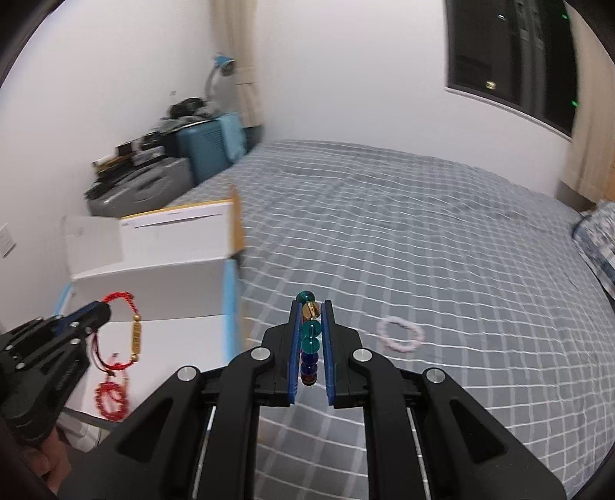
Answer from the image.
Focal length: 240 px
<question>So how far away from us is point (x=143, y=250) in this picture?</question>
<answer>It's about 48.4 centimetres away.</answer>
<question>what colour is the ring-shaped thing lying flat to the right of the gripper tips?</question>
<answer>Pale pink or whitish</answer>
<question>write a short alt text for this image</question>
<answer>A robot gripper holds a strand of colourful beads above a bed, beside an open white box.</answer>
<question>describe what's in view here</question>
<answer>A black gripper is over a large bed in a white-walled room, with a beaded strand at its fingertips. An open white box sits at the left with a red beaded cord hanging in front of it, and a pale ring-shaped item lies on the bed. Cases and other gear are piled behind the box, and there's a dark window at the upper right.</answer>
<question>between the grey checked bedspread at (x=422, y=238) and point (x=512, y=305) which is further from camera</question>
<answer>The grey checked bedspread at (x=422, y=238) sits farther back.</answer>
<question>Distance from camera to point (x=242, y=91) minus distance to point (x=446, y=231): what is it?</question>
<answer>35.0 centimetres behind.</answer>
